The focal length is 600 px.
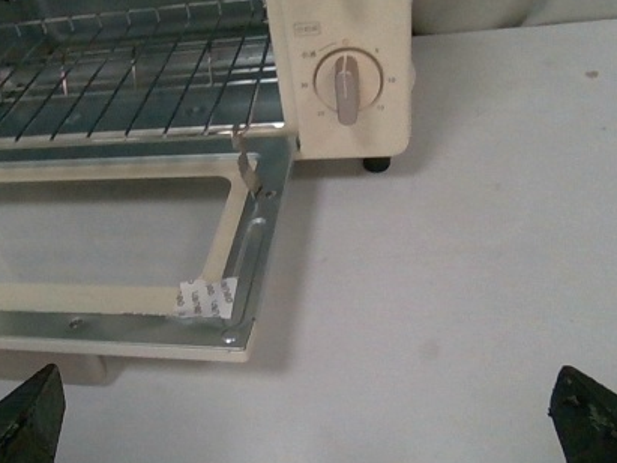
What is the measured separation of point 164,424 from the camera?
26.9 centimetres

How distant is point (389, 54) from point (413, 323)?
13.7cm

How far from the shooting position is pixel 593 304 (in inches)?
11.80

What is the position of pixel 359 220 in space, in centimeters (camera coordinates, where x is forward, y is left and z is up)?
(36.1, -2.9, 0.7)

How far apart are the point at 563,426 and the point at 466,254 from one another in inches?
9.38

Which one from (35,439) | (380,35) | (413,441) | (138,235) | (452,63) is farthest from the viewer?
(452,63)

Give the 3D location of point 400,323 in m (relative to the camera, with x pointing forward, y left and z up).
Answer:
(0.301, -0.045, -0.046)

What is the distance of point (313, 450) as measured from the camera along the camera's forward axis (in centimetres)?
25.5

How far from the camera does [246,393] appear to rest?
278mm

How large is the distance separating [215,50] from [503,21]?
0.799 feet

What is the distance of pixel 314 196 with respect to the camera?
38.0 cm

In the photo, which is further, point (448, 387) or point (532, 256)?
point (532, 256)

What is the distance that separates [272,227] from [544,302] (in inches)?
5.42

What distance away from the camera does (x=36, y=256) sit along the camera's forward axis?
1.198ft

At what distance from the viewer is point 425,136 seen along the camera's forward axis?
0.42 metres

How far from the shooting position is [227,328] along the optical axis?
0.824ft

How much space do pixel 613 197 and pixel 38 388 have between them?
13.57 inches

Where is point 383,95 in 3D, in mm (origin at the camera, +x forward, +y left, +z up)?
(330, -40, 73)

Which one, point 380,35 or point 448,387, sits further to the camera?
point 380,35

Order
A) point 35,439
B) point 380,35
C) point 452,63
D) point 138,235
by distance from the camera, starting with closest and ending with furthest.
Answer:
point 35,439 → point 380,35 → point 138,235 → point 452,63

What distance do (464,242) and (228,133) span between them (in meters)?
0.15

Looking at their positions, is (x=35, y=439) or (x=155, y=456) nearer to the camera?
(x=35, y=439)

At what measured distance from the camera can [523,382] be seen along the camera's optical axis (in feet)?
0.89
